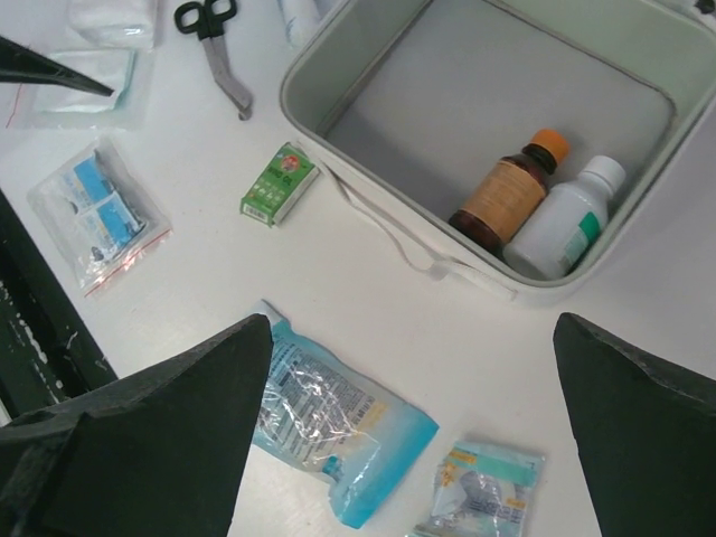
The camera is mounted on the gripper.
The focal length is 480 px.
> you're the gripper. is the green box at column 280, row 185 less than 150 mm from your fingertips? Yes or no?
No.
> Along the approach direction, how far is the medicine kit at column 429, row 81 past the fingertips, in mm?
About 305 mm.
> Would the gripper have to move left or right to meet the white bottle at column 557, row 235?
Right.
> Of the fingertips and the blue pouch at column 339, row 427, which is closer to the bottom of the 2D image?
The blue pouch at column 339, row 427.
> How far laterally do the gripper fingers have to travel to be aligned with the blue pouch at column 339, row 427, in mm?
55 mm left.
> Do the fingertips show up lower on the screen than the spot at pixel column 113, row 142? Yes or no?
Yes.
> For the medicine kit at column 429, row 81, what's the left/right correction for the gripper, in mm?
13 mm right.
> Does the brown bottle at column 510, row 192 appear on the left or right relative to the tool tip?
Right.
